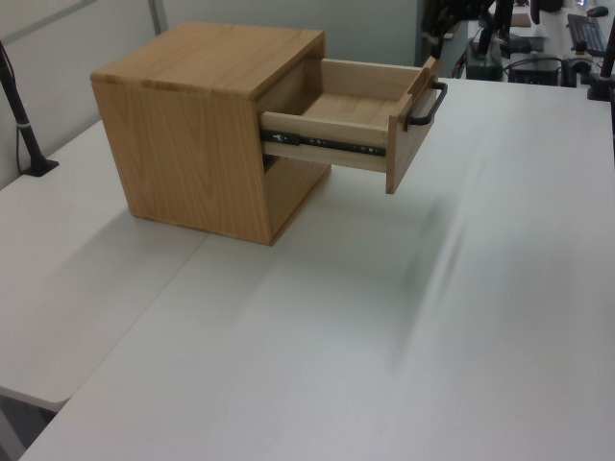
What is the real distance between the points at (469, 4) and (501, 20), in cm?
8.1
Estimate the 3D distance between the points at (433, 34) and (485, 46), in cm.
11.1
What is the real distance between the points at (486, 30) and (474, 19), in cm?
4.3
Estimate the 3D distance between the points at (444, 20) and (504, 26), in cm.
11.1
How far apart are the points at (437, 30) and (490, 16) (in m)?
0.091
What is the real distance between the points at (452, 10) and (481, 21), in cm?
7.1
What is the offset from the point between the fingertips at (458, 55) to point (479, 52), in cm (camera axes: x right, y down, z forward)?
3.9, -0.8, 1.1
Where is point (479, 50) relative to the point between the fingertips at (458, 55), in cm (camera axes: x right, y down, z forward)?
3.9, -1.1, 1.0
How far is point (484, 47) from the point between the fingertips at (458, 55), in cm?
4.5
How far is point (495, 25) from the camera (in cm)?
98.1
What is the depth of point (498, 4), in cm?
96.1
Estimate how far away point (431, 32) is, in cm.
94.2
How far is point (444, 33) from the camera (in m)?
0.952
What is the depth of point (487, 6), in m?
0.939
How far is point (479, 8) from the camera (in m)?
0.938
